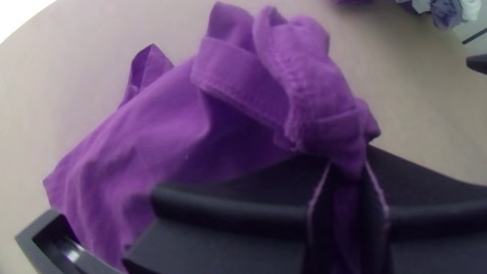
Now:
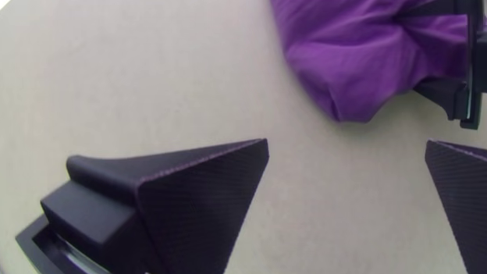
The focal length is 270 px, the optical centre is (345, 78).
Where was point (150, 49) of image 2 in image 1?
out of view
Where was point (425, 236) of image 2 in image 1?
out of view
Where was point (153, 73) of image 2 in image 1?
out of view
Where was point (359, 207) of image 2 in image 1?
out of view
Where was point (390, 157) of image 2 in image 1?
out of view
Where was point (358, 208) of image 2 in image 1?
out of view
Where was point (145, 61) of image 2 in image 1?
out of view
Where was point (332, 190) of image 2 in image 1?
out of view
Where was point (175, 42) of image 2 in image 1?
out of view
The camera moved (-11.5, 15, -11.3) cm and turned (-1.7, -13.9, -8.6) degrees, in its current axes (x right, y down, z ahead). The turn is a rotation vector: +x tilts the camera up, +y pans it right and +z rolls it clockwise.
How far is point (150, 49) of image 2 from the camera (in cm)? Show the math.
Same point in image 1: out of view, so can't triangulate
Depth ~ 20.6 cm
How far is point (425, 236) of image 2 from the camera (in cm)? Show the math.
Same point in image 1: out of view, so can't triangulate
Depth ~ 27.3 cm
